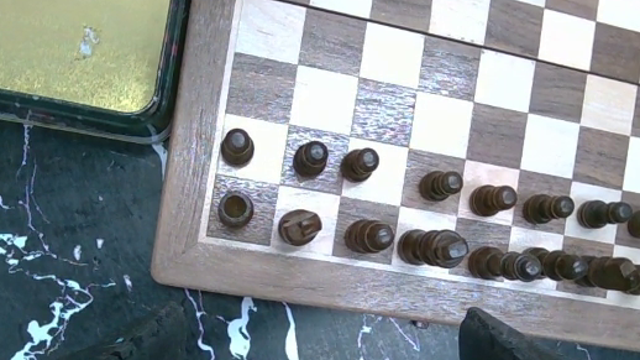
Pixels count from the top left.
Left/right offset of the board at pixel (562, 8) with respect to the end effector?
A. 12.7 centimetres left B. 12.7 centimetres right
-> B
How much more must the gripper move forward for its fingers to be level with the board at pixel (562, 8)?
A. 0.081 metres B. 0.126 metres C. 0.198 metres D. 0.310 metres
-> C
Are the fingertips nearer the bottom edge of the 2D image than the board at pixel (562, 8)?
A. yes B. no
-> A
